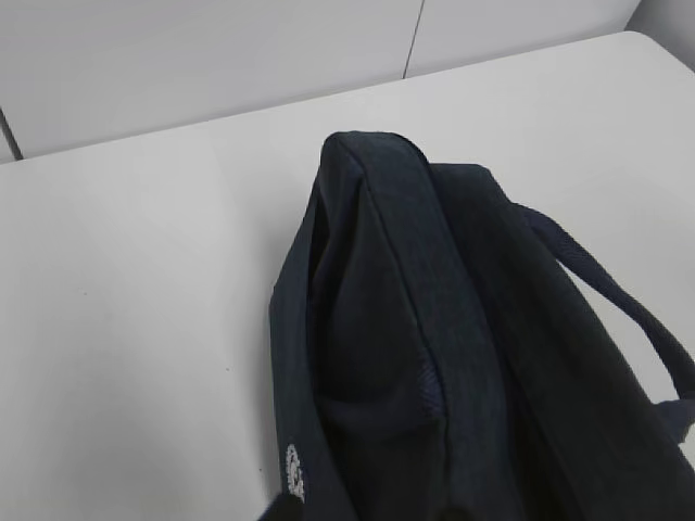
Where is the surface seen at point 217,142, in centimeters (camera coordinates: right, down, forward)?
(-12.3, -9.6, 50.9)

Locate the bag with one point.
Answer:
[434,327]

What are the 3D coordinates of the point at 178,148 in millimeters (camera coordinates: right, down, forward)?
(-158, -89, 500)

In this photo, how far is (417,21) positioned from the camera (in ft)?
1.840

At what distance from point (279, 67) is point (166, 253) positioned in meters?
0.218

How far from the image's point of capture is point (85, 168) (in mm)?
476

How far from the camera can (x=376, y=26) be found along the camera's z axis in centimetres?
54.3

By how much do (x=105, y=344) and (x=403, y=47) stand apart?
41.6cm

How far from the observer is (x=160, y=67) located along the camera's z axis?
0.468 metres

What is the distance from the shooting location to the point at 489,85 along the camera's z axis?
60.6cm

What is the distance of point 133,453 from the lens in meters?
0.358

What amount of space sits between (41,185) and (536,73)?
1.737 feet

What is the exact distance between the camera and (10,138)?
17.90 inches

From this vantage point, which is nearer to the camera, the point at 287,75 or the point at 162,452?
the point at 162,452

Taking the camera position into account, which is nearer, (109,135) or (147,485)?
(147,485)

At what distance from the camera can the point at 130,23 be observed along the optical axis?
423 mm

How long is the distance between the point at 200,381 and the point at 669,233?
17.60 inches

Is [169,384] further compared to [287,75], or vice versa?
[287,75]
